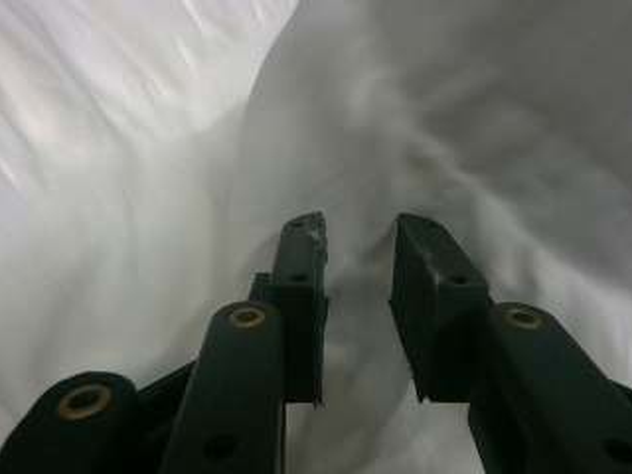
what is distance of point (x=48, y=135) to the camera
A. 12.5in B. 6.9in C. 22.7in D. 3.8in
B.
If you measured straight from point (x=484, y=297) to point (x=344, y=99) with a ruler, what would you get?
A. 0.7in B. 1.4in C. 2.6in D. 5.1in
C.
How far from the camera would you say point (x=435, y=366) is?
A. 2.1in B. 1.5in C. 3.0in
C.
